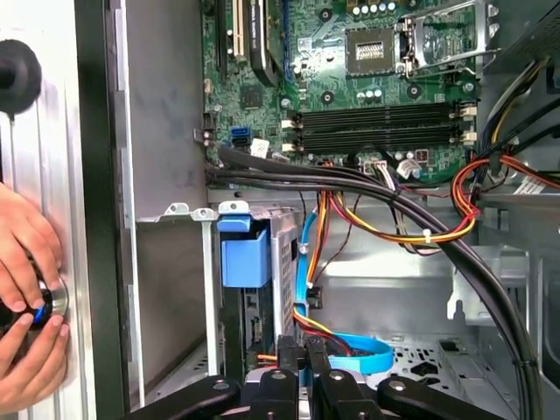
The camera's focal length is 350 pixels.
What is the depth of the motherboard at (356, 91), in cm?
31.1
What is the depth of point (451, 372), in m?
0.261
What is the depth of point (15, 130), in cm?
40.5
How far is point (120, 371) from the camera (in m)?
0.190
